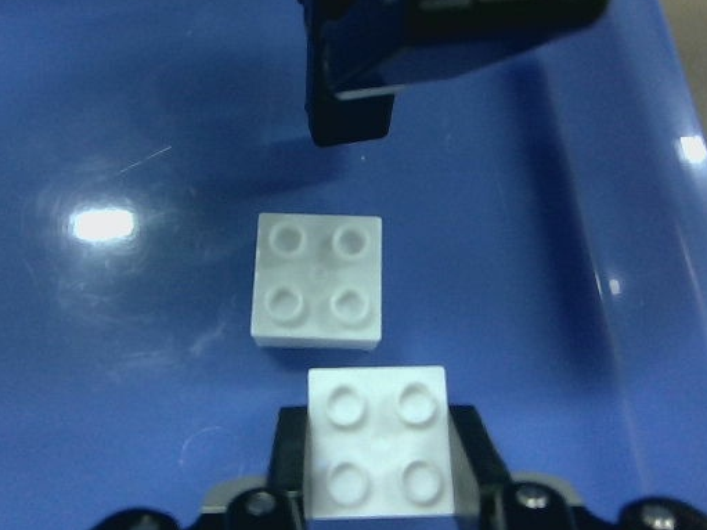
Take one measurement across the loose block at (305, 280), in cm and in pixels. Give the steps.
Real size ≈ 3.2 cm
Endpoints: (253, 279), (380, 282)
Size in pixels = sqrt((380 - 253)^2 + (282 - 279)^2) = 127 px
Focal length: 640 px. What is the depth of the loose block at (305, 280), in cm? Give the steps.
Distance = focal length * real size / size in pixels = 640 * 3.2 / 127 = 16.1 cm
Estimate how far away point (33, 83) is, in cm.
20.2
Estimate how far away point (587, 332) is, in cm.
17.6
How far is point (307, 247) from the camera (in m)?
0.167
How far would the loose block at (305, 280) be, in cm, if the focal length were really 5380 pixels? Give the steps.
Distance = focal length * real size / size in pixels = 5380 * 3.2 / 127 = 135.6 cm
